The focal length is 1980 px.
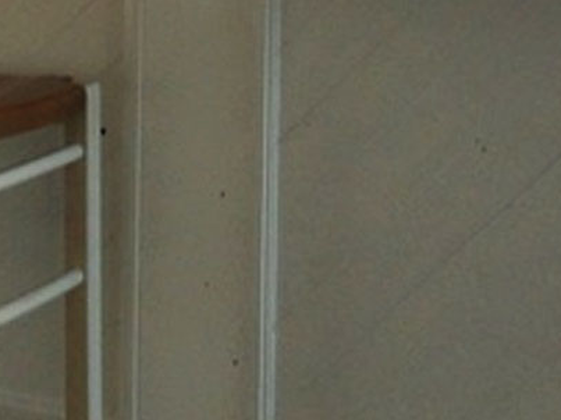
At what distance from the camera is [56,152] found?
2349mm

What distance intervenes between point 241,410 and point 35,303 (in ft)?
1.13

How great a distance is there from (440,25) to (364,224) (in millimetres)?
251

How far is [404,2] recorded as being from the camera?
2.30 meters

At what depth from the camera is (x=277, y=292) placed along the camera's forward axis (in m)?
2.40

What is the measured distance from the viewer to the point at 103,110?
2.46 m

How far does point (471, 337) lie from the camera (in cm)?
231

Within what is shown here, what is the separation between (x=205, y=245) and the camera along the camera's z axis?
242cm

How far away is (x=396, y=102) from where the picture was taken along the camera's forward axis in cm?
232

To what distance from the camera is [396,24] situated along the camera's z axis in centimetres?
230

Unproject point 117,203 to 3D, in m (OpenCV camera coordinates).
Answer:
(-0.20, -0.01, 2.46)

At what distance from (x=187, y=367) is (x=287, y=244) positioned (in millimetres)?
206

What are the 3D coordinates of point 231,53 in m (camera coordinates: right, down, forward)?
(-0.06, -0.19, 2.38)

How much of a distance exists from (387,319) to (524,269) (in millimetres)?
177

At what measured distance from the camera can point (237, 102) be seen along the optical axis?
2.39 metres

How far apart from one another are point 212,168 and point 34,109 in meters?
0.30

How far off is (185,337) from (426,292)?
12.4 inches

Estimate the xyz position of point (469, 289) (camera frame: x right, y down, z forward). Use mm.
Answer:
(217, 92, 2307)
